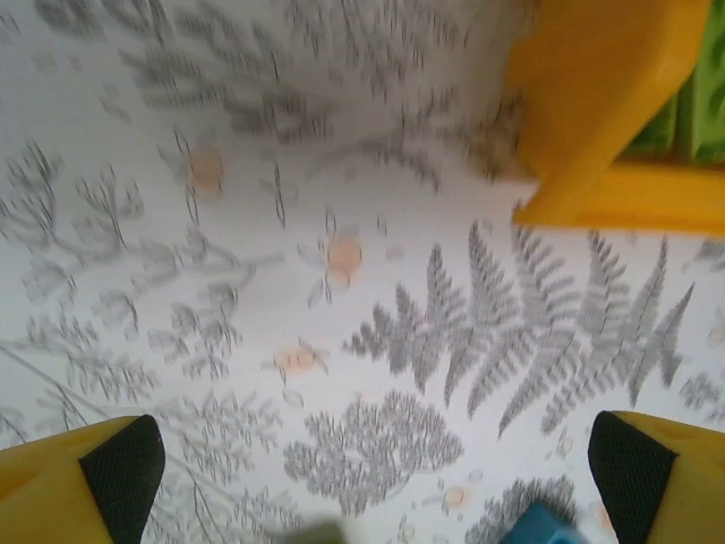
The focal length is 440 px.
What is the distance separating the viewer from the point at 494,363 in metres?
0.188

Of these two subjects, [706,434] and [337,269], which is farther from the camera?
[337,269]

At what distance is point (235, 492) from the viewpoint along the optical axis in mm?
180

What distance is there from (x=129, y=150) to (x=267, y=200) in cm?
4.9

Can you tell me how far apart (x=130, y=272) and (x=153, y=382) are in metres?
0.042

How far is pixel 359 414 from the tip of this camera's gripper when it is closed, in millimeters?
92

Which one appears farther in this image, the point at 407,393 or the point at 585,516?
the point at 585,516

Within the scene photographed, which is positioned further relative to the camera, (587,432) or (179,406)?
(587,432)

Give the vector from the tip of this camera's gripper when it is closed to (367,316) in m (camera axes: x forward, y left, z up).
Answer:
(0.081, 0.001, 0.017)

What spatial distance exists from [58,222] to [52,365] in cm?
5.2

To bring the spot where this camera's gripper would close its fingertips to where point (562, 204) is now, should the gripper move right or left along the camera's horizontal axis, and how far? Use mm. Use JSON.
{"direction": "right", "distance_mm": 58}

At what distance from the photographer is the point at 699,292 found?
7.85 inches

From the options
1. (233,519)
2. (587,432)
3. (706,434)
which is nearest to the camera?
(706,434)

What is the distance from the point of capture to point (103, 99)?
14.4 centimetres

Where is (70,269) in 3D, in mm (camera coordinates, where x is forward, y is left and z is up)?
(153, 103, 1)

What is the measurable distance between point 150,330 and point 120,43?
0.098 meters

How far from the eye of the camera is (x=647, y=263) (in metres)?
0.192

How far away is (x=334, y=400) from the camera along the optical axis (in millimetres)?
179

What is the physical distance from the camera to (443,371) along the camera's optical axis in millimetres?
185

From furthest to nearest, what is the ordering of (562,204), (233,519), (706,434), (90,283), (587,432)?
1. (587,432)
2. (233,519)
3. (90,283)
4. (562,204)
5. (706,434)

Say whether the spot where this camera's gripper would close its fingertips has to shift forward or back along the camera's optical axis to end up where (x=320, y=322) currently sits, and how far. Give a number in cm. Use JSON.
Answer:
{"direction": "forward", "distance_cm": 7.8}

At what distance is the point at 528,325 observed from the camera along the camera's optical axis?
18.8 centimetres

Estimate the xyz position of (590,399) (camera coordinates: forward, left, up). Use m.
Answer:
(0.201, -0.103, -0.058)

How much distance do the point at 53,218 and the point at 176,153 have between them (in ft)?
0.153

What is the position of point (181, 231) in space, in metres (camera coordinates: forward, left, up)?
(0.156, 0.066, 0.015)

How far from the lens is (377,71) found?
15.7 centimetres
